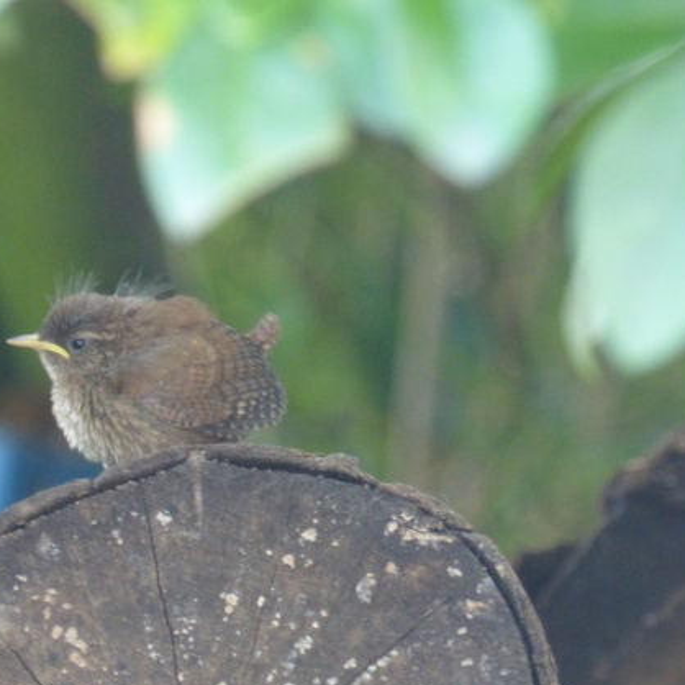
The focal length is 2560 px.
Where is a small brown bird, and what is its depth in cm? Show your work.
Pixel: (154, 374)
Endpoints: (7, 341), (282, 387)
Size in pixels = √((282 - 7)² + (387 - 341)²) = 279 px
Physical size ≈ 9.2 cm
Distance from the camera = focal length × physical size / size in pixels = 2560 × 9.2 / 279 = 84.4 cm
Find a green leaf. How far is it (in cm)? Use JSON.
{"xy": [664, 212], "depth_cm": 55.8}
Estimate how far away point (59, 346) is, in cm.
89.0
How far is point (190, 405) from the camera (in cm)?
81.9
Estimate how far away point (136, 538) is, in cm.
69.5
